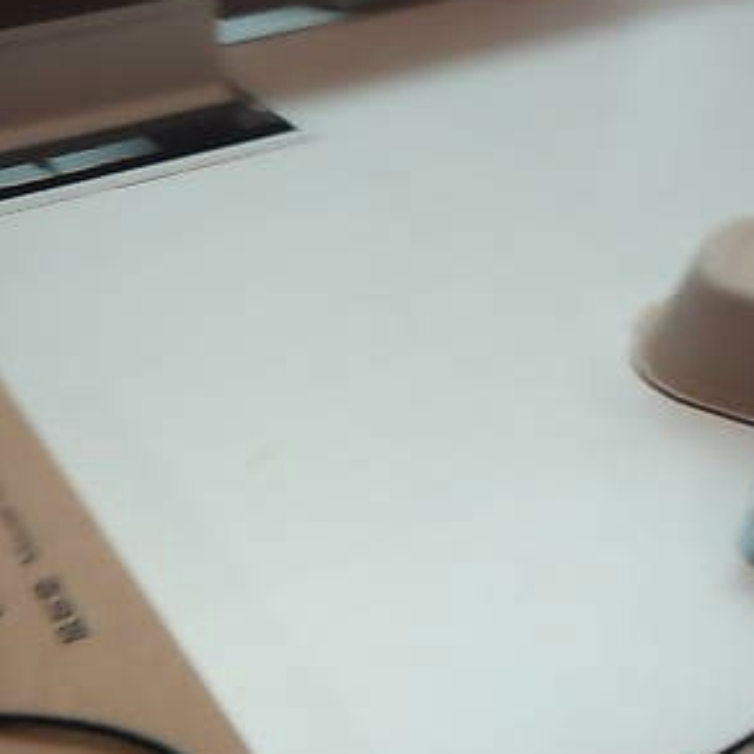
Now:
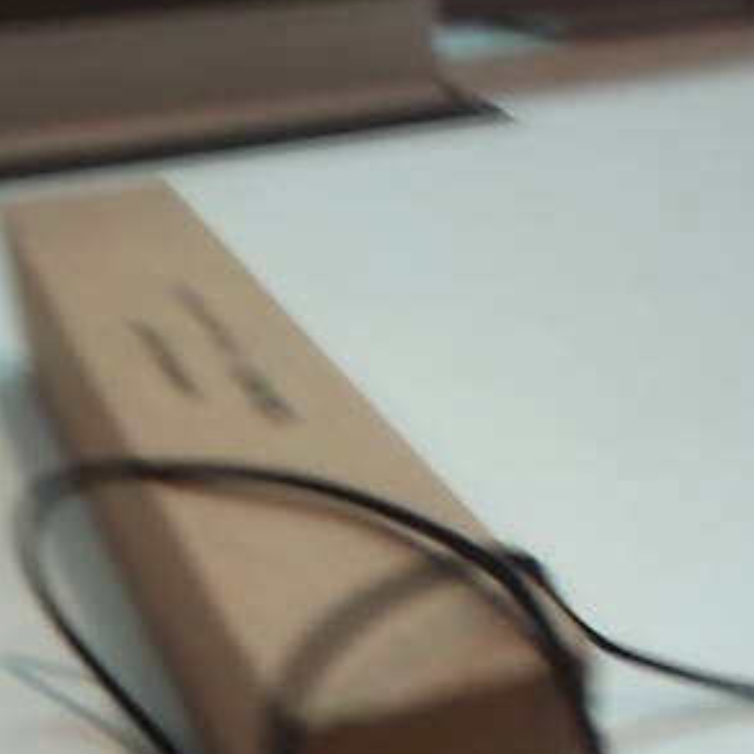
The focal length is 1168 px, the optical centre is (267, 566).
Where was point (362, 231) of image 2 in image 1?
[156, 288]
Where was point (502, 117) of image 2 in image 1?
[285, 129]
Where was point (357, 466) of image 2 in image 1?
[143, 695]
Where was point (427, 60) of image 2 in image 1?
[211, 60]
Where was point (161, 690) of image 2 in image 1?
out of view
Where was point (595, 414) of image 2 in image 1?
[370, 510]
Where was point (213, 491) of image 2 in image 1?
[17, 738]
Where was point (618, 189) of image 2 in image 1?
[395, 222]
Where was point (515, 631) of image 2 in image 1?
out of view
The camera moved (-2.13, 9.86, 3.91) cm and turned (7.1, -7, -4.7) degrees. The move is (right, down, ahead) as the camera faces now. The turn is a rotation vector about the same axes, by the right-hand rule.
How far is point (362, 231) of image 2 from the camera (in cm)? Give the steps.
Match in image 1: (156, 288)
Lens distortion: small
Without the rotation = (156, 288) rotated by (-7.1, 7, 4.7) degrees = (317, 436)
Shift in y = 436 - 231 = 205 px
Pixels from centre = 436 - 566 = -130 px
Depth = (focal length × move down - pixels from centre × move ahead) / shift = (1168 × 9.86 - (-130) × 3.91) / 205 = (11516.48 - (-508.3)) / 205 = 12024.78 / 205 = 58.7 cm
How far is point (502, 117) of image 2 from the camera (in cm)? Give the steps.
Match in image 1: (285, 129)
Lens distortion: small
Without the rotation = (285, 129) rotated by (-7.1, 7, 4.7) degrees = (455, 292)
Shift in y = 292 - 117 = 175 px
Pixels from centre = 292 - 566 = -274 px
Depth = (focal length × move down - pixels from centre × move ahead) / shift = (1168 × 9.86 - (-274) × 3.91) / 175 = (11516.48 - (-1071.34)) / 175 = 12587.82 / 175 = 71.9 cm
